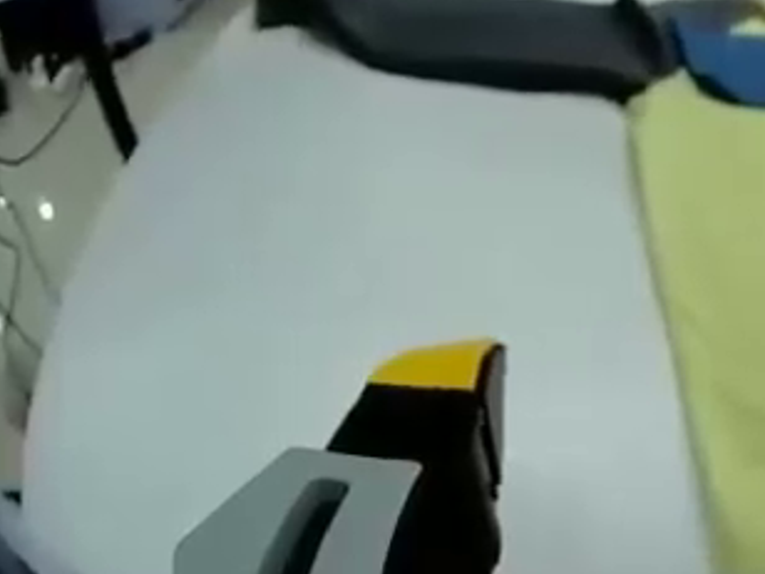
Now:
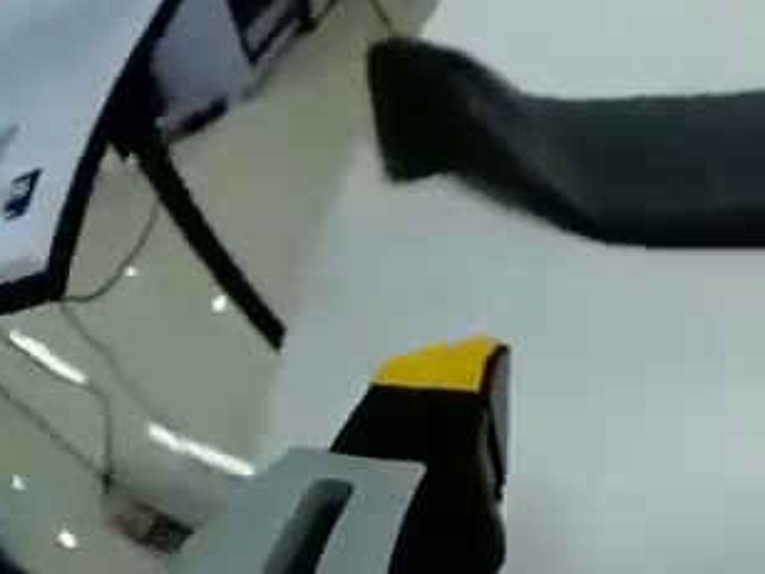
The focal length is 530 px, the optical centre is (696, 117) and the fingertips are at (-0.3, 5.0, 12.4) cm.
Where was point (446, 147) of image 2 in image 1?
[294, 8]
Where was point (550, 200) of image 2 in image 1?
[355, 44]
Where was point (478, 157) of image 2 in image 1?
[314, 15]
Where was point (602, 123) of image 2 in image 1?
[411, 3]
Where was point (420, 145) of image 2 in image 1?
[278, 7]
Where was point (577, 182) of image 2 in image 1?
[377, 35]
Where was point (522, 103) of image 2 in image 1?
out of view
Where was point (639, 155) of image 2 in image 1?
[429, 24]
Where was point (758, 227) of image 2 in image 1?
[500, 75]
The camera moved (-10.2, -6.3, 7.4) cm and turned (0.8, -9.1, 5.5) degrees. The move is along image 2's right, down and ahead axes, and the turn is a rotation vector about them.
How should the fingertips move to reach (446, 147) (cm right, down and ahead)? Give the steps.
In image 1: (294, 8)
Lens distortion: too large to triangulate
Depth by eye ≈ 25.2 cm
Right of the camera ≈ -13.0 cm
Down from the camera ≈ 1.6 cm
Offset = (right, down, depth) − fingertips = (-13.0, 1.6, 25.2) − (-0.3, 5.0, 12.4) = (-12.7, -3.4, 12.8) cm
Is that point where the fingertips would close? no
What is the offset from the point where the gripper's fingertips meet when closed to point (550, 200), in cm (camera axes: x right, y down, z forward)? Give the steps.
In image 1: (355, 44)
Lens distortion: too large to triangulate
Depth by eye ≈ 23.4 cm
Right of the camera ≈ -6.7 cm
Down from the camera ≈ 3.8 cm
Offset = (right, down, depth) − fingertips = (-6.7, 3.8, 23.4) − (-0.3, 5.0, 12.4) = (-6.4, -1.2, 11.0) cm
Is that point where the fingertips would close? no
